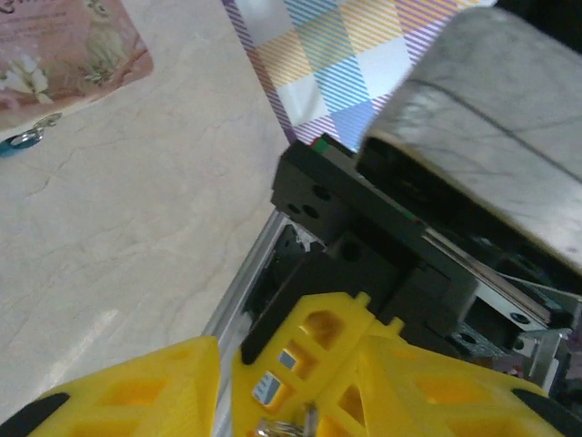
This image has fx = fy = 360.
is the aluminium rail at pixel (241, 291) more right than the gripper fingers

No

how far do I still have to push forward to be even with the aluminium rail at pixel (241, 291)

Close to 35 cm.

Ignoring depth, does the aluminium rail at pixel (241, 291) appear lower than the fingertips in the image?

No.

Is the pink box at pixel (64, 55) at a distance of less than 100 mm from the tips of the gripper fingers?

No

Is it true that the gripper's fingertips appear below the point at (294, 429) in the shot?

No.

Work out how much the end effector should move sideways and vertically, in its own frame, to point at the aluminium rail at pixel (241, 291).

Move the gripper 6 cm left and 25 cm down.

